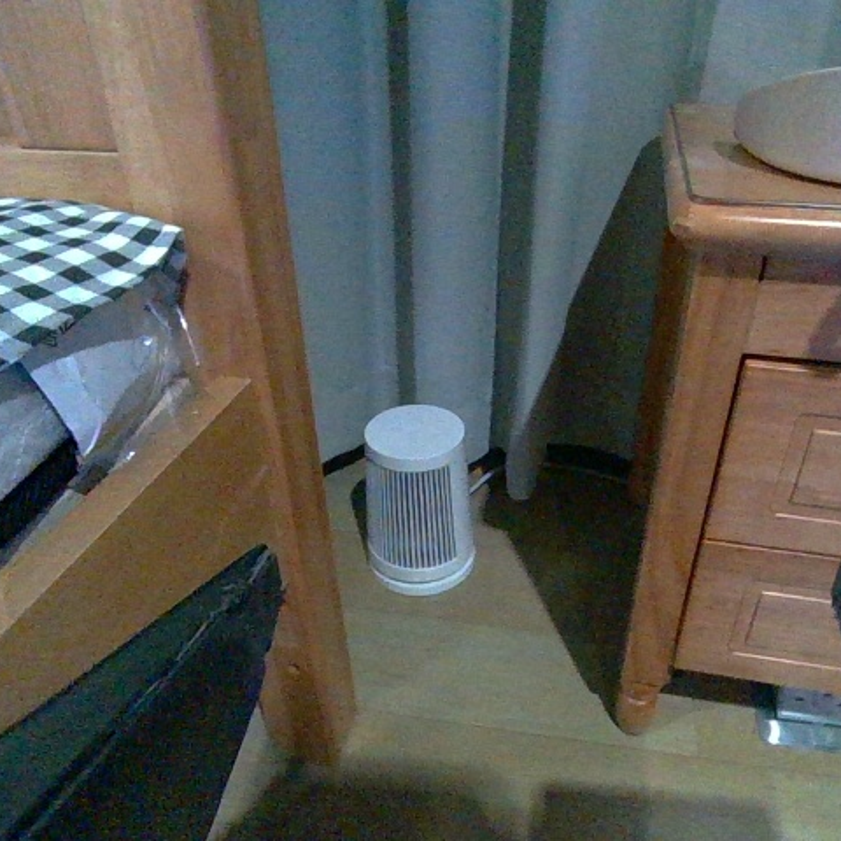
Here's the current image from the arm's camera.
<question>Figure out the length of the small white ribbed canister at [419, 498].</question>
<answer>23 cm</answer>
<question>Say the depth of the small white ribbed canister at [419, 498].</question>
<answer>78 cm</answer>
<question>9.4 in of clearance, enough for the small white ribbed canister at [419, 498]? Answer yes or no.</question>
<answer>Yes</answer>
